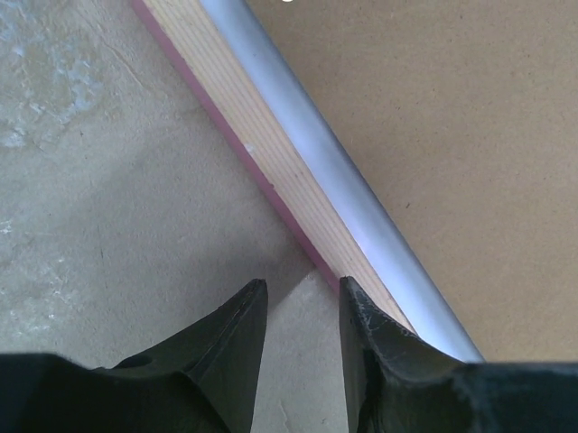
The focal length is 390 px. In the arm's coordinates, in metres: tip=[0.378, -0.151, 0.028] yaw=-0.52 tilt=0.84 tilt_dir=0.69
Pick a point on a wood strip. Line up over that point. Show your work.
Wood strip: at (178, 22)
Going straight down, the gripper lands at: (291, 277)
Gap right in the image: about -0.043 m
Gap up in the image: about 0.089 m
Image right, in the arm's axes = (cos(yaw), sin(yaw)) = (cos(-0.52), sin(-0.52)) = (0.868, -0.497)
Image up, in the arm's axes = (-sin(yaw), cos(yaw)) = (0.497, 0.868)
Move = gap right * image right + gap up * image up = -0.043 * (0.868, -0.497) + 0.089 * (0.497, 0.868) = (0.007, 0.099) m
Goal = tip + move = (0.378, -0.151) + (0.007, 0.099) = (0.385, -0.052) m
Distance to move = sqrt(0.007^2 + 0.099^2) = 0.099 m
Lined up already (within 0.02 m)? 0.099 >= 0.02, so no
